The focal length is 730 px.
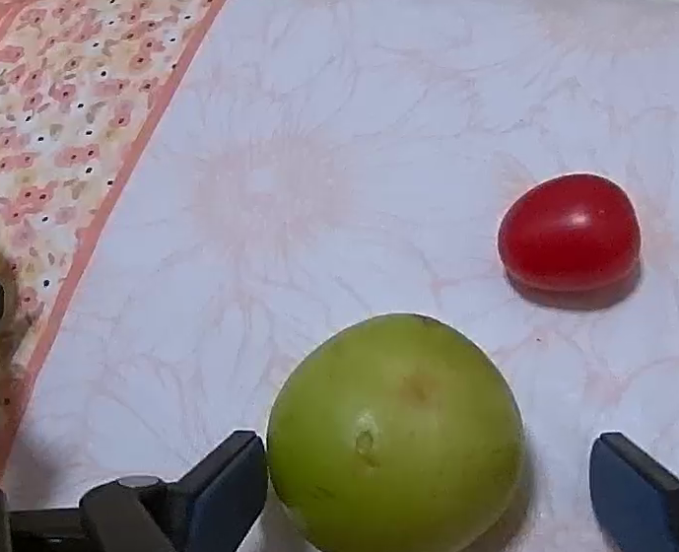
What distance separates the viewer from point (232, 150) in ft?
0.764

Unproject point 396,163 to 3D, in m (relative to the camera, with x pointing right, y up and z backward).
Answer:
(0.017, 0.033, -0.217)

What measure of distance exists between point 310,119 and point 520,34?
0.077 m

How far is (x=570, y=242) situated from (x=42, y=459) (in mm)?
151

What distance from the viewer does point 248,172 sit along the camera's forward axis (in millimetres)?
226

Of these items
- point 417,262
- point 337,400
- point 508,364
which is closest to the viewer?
point 337,400

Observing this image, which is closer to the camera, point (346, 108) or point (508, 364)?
point (508, 364)

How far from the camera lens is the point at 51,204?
0.783ft

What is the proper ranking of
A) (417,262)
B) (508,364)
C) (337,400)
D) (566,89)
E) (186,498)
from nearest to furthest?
(186,498) → (337,400) → (508,364) → (417,262) → (566,89)

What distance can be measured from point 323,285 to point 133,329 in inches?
2.23

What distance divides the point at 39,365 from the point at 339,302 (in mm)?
92

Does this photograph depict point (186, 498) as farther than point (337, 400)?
No

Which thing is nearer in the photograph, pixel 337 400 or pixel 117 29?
pixel 337 400

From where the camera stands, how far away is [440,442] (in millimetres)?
128

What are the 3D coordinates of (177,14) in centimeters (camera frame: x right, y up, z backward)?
(-6.6, 10.4, -27.9)

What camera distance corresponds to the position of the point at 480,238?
0.647 ft

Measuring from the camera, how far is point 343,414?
133 millimetres

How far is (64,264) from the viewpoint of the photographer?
0.223m

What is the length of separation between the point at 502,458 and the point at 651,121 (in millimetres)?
126

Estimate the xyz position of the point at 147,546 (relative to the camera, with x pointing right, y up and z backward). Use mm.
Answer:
(-23, -32, -82)

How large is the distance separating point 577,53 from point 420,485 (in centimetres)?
16.1

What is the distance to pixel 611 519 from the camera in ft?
0.409

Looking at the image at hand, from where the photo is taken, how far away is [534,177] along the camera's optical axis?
0.204 meters
